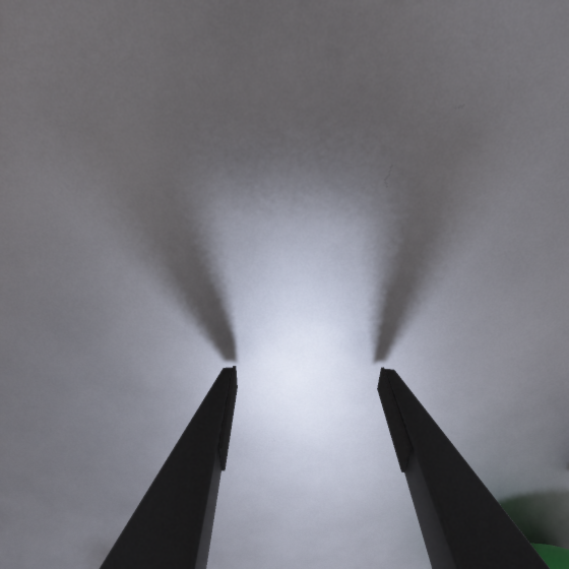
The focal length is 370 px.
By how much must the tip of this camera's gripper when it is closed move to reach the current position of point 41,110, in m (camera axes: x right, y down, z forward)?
(-0.078, -0.084, -0.036)

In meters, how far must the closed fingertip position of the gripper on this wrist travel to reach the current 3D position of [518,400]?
0.094

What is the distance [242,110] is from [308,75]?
0.067 feet

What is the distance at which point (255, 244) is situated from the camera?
0.124 m

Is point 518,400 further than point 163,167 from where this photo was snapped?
Yes

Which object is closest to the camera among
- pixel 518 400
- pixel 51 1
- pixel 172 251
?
pixel 51 1

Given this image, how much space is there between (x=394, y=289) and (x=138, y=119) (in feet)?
0.322

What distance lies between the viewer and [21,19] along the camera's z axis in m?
0.095

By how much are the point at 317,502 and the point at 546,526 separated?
12.8 cm

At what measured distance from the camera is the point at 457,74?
0.101 metres

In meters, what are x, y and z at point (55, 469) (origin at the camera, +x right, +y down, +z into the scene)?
(-0.110, 0.089, 0.178)

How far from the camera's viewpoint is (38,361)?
14.7 centimetres

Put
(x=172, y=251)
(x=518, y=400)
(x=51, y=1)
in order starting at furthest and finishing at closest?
(x=518, y=400)
(x=172, y=251)
(x=51, y=1)

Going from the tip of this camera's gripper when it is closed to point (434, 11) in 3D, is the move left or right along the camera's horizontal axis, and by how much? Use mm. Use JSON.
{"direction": "right", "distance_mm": 29}

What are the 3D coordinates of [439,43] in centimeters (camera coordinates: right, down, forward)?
(4.1, -6.4, 9.8)

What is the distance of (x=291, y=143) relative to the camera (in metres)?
0.109

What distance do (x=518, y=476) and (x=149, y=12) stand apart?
0.237 metres

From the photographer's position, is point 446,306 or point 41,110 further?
point 446,306

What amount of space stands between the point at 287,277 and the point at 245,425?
7.5 cm

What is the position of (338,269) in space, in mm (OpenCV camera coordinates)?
(19, -5, 128)

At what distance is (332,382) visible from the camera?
0.501 feet

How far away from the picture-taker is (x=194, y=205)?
11.8 centimetres

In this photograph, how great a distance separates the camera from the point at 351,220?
120mm

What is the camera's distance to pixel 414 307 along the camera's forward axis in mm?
136

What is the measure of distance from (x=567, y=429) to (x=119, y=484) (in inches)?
8.34
